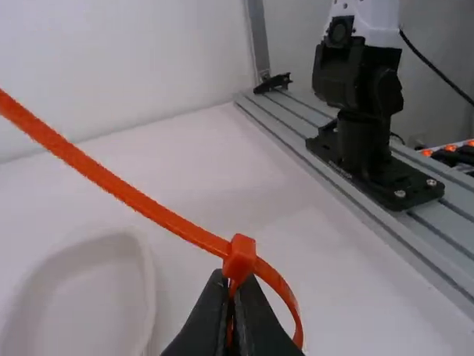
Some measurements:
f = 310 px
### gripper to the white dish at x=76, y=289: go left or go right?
left

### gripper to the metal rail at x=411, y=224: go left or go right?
right

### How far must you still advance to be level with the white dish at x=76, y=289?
183 mm

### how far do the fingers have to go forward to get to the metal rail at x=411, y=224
183 mm

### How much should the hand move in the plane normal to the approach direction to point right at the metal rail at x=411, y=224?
184 mm right; 112 mm down

